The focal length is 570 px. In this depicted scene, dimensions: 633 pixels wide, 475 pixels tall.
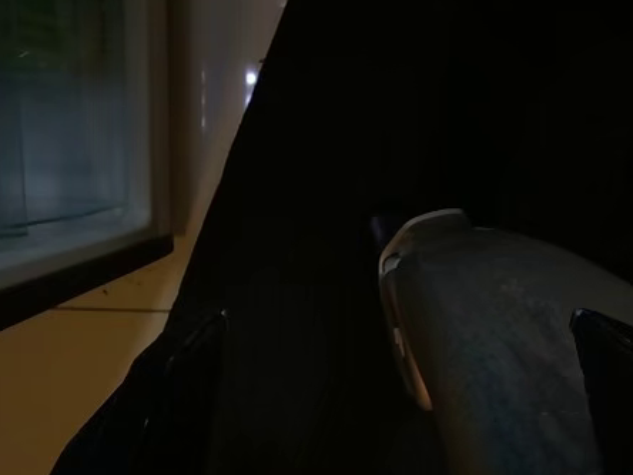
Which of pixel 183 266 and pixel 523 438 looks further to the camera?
pixel 183 266

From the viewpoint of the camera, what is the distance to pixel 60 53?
434 mm

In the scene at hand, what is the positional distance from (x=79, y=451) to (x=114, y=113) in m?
0.48

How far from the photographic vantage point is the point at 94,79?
0.48 meters

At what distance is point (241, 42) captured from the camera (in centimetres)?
58.4

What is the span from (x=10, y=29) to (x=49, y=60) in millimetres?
45

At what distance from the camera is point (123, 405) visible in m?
0.08

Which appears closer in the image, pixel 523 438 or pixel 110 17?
pixel 523 438

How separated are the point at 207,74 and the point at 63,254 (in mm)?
269

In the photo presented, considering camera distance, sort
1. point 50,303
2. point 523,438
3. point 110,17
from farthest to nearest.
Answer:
1. point 110,17
2. point 50,303
3. point 523,438

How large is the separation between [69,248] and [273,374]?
306 millimetres

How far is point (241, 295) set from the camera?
627 mm

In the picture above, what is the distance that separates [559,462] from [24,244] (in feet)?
1.14

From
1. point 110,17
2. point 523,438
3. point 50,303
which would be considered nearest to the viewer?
point 523,438

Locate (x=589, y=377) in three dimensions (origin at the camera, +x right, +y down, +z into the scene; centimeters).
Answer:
(4.9, 2.5, 9.9)

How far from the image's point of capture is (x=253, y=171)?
0.60m

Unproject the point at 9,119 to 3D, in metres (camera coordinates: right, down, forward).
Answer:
(-0.187, -0.072, 0.364)

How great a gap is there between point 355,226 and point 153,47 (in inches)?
10.16

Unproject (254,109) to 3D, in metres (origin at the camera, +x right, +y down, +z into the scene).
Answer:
(-0.062, -0.128, 0.585)

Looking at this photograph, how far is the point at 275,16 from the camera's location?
581mm

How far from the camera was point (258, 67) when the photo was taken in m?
0.59

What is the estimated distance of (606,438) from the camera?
0.09 metres

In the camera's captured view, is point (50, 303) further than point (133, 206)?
No
